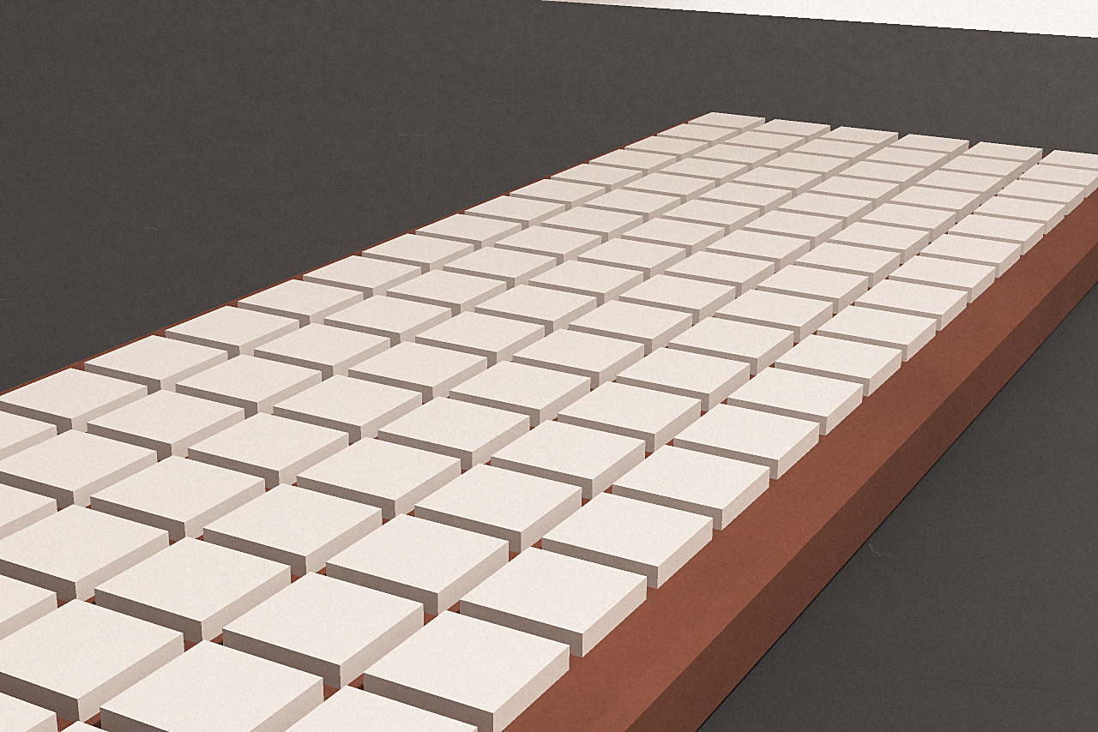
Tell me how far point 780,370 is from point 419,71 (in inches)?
15.24

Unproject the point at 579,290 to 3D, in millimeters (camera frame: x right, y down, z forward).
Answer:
(6, -14, 306)

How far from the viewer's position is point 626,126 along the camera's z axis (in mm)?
531

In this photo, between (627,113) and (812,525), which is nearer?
(812,525)

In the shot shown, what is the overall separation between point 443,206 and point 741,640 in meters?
0.248

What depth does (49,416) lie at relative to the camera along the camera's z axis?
0.803 ft

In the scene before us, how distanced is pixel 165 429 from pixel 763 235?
0.484 ft

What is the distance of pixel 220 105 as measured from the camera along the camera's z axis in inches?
21.98

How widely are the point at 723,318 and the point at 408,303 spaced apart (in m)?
0.056

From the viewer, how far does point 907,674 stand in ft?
0.685

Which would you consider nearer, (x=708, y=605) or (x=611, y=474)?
(x=708, y=605)

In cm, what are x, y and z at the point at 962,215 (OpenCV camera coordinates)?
(9.1, -3.3, 36.7)

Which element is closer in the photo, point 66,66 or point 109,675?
point 109,675

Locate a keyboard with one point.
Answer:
(527,441)

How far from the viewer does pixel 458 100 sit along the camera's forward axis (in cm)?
57.0

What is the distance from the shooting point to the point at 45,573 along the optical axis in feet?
0.643

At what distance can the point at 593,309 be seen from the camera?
0.985 feet

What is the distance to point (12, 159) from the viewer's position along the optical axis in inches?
18.90
